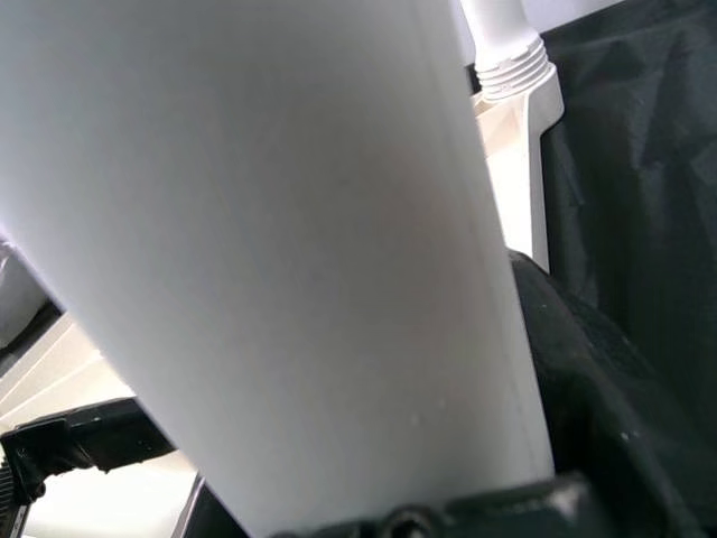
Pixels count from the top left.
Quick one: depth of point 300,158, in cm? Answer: roughly 5.2 cm
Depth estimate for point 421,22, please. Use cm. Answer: roughly 5.1 cm
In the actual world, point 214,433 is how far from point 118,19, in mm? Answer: roughly 52 mm
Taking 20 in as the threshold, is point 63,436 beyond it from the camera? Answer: no
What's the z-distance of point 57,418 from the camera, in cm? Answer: roughly 17.3 cm
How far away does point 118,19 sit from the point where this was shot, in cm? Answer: roughly 4.6 cm
